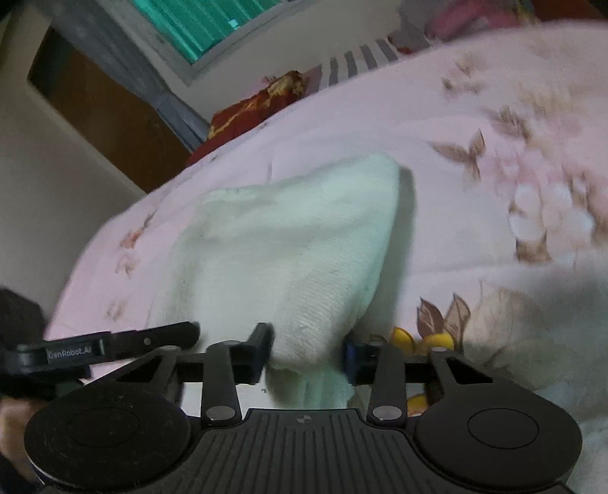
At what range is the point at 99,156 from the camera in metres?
1.906

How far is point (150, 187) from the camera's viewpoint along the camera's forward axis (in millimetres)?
2182

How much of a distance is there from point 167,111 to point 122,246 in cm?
153.0

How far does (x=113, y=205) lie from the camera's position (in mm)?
2051

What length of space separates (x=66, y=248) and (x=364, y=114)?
2440 millimetres

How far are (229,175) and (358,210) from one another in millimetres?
246

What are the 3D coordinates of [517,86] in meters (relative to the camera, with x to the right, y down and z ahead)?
(0.191, -0.160, 0.162)

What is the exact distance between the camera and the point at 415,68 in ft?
0.854

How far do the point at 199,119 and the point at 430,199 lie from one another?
196.1 cm

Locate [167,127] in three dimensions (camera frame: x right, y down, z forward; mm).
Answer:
(-1015, -998, 1723)

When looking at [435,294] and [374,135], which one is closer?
[435,294]

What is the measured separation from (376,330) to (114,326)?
1.189ft

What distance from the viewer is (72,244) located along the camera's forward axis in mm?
1712

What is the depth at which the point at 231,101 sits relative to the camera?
162.4cm

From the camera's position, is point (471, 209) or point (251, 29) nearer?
point (471, 209)

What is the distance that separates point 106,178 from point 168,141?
2.536 ft

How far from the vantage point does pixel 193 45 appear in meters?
1.314

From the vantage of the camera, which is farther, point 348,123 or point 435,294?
point 348,123

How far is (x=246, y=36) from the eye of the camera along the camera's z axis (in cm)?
126.8

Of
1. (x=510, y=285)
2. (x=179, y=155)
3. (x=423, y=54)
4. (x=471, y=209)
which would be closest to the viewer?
(x=510, y=285)

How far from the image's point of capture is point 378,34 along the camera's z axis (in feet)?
3.837

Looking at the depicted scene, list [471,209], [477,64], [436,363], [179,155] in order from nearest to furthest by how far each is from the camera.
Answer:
[436,363] → [471,209] → [477,64] → [179,155]

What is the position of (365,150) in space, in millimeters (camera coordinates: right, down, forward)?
(50, -96, 221)
